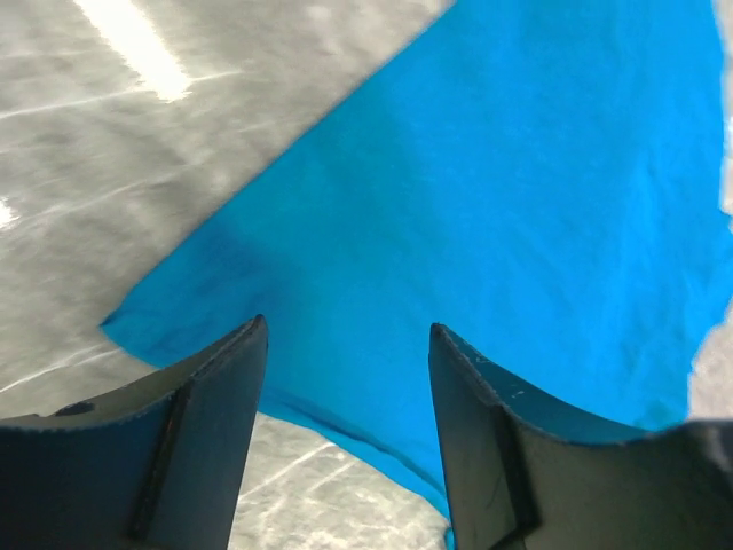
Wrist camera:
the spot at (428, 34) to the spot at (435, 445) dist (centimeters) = 28.9
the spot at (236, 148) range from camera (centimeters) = 20.5
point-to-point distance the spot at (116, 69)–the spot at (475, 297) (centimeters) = 24.8
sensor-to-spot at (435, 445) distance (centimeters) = 35.6
